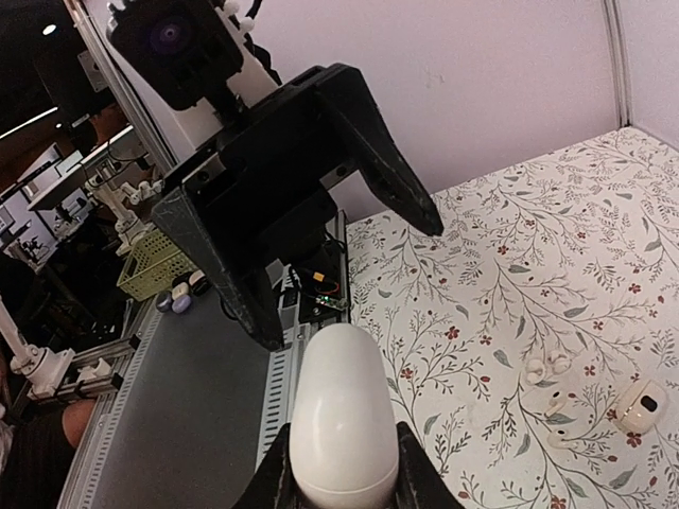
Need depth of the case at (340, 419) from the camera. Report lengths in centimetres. Around 7.0cm.
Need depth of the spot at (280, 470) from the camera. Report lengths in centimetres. Around 7.2cm.
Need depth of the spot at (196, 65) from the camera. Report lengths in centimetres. Around 11.5cm.
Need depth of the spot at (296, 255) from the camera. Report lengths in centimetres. Around 55.0cm.
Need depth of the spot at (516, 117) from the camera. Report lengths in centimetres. Around 67.1cm.
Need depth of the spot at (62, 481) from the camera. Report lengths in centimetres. Around 48.4cm.
